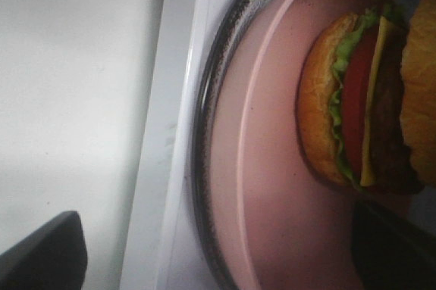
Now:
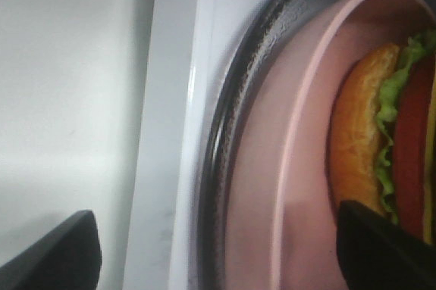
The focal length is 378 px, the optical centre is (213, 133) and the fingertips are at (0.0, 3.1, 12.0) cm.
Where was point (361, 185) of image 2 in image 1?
[317, 120]
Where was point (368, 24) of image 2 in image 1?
out of view
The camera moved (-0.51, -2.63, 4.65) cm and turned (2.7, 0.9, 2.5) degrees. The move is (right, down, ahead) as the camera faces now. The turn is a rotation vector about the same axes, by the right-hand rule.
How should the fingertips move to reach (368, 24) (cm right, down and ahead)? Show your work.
Match in image 1: out of view, so can't triangulate
Estimated depth ~ 17.2 cm
Right of the camera ~ 6.9 cm
Down from the camera ~ -4.9 cm
Offset = (right, down, depth) - fingertips = (6.9, -4.9, 17.2) - (0.0, 3.1, 12.0) = (6.9, -8.0, 5.2) cm
Between the fingers? no
